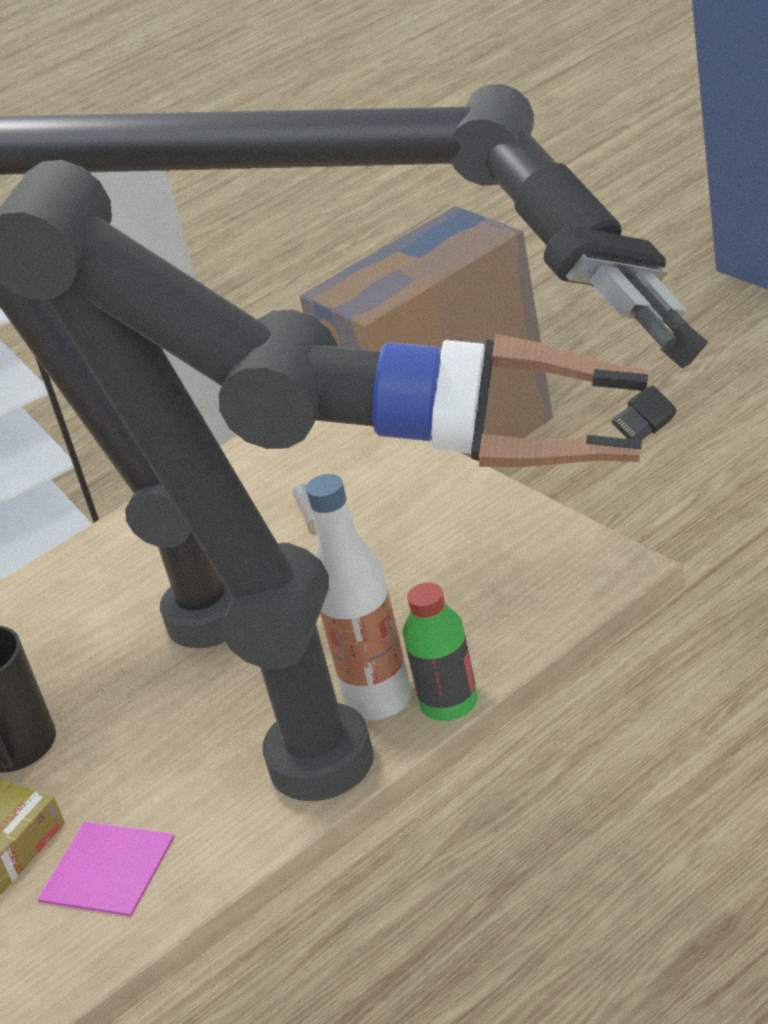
**Question:** What's the range from the camera to the tile at pixel 106,868?
**Answer:** Approximately 1.48 metres

**Question:** Based on this photo, what's the distance between the bottle at pixel 438,655 and the plug at pixel 644,414?
**Answer:** Approximately 0.35 metres

**Question:** Can you tell if the bottle at pixel 438,655 is closer to the camera than the plug at pixel 644,414?
**Answer:** No

**Question:** Looking from the camera, how much further away is pixel 726,798 than pixel 365,570?
**Answer:** Approximately 1.05 metres

**Question:** Which is nearer to us in this shot, pixel 730,680 or the block at pixel 685,346?
**Answer:** The block at pixel 685,346

**Question:** Give me the depth of pixel 281,165.
**Answer:** Approximately 1.50 metres

